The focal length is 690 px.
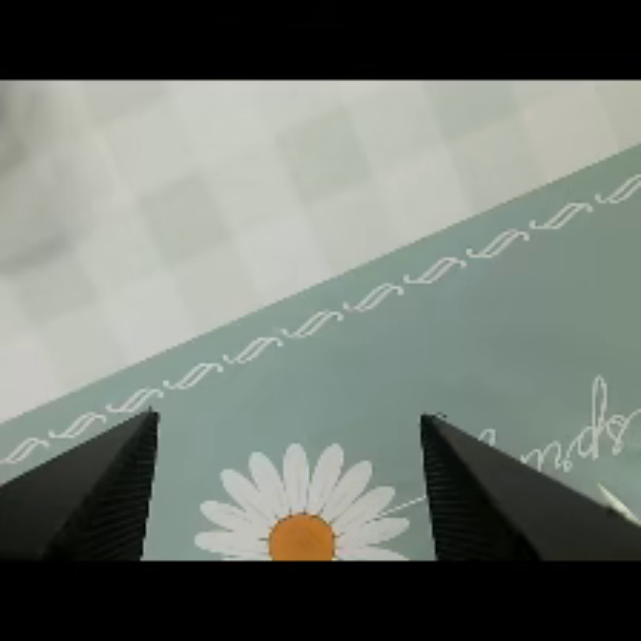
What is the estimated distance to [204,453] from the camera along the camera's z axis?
1.223 feet

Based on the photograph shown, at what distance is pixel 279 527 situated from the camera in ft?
1.237

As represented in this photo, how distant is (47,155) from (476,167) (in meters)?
0.216

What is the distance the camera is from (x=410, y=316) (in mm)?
361

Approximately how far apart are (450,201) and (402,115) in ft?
0.162

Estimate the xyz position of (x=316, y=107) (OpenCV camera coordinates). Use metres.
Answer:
(0.009, -0.111, 0.341)

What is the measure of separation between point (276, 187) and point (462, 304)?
114 millimetres

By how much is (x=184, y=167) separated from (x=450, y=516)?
0.269 metres

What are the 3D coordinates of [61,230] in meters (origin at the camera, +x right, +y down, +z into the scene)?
(-0.122, -0.052, 0.353)

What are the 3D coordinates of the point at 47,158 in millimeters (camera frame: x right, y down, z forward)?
(-127, -87, 346)

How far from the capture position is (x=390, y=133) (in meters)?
0.343

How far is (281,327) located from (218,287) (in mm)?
39

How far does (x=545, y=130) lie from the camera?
34.3 cm

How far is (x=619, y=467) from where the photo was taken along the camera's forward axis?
375mm

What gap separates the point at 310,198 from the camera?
35.0cm

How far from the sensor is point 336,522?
0.378 meters

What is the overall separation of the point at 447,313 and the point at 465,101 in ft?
0.349

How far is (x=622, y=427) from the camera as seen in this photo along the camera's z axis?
1.218 feet
